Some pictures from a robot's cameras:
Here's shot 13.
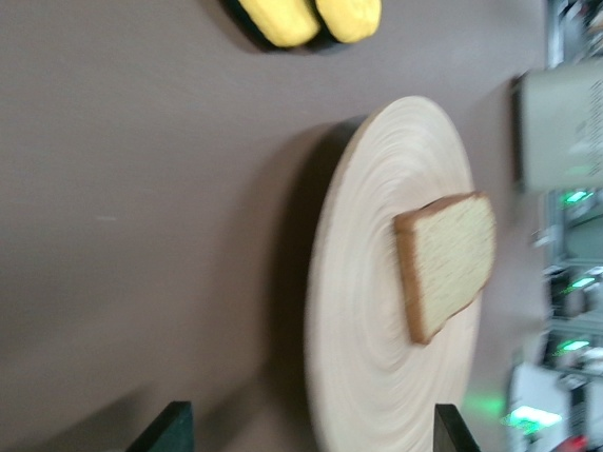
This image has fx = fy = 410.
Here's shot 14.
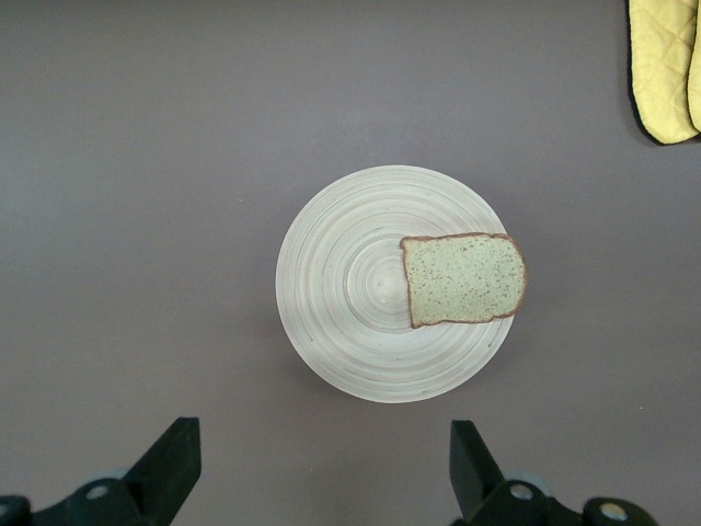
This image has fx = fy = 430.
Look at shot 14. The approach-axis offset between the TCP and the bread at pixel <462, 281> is 32.5 cm.
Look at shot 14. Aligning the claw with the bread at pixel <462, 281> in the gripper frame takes 13.4 cm to the right and 1.9 cm up.
